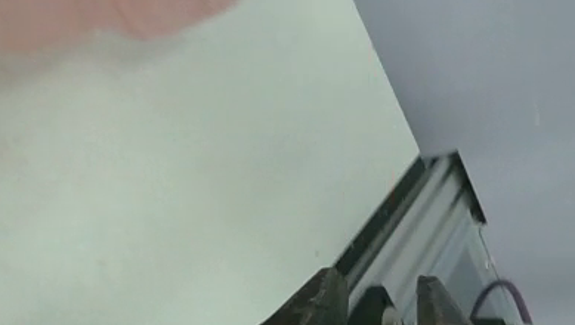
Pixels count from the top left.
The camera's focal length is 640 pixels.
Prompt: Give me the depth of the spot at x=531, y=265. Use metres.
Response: About 0.698 metres.

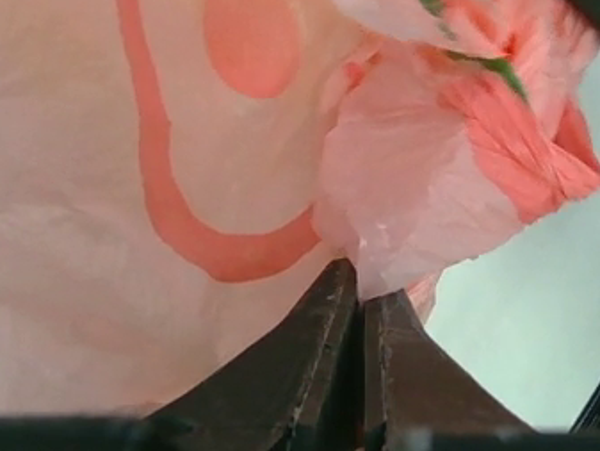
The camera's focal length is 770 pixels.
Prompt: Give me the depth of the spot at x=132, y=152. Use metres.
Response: About 0.243 metres.

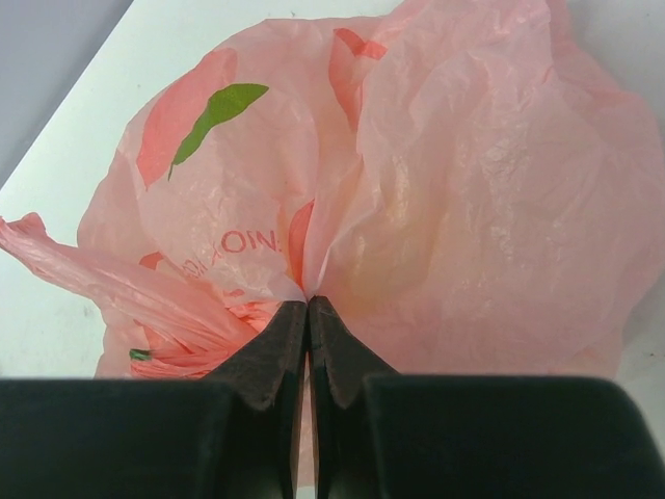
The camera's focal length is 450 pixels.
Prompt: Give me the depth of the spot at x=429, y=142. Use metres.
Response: About 0.178 metres.

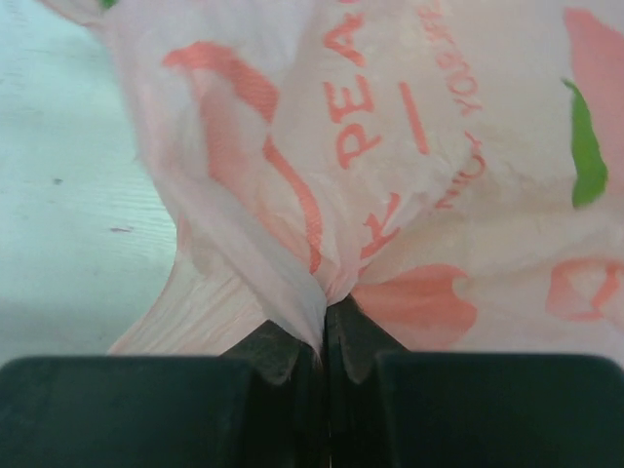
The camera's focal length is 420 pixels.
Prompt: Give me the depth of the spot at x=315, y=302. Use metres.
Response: About 0.115 metres.

